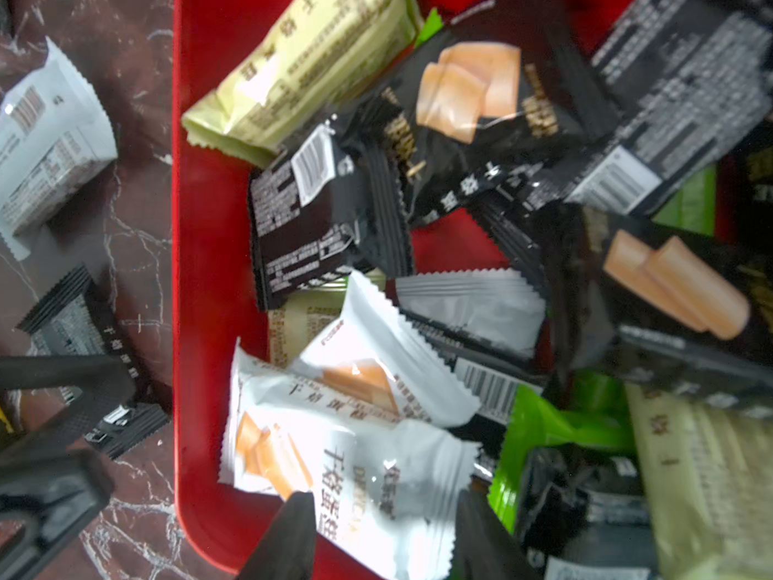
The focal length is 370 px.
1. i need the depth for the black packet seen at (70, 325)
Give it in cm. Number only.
18.8
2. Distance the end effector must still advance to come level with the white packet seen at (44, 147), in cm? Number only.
12.3
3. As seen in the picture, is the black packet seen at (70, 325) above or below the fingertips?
Above
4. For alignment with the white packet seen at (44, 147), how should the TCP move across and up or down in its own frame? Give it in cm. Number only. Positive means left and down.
(16.2, -6.8)
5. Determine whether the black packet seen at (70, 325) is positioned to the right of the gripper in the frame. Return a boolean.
False
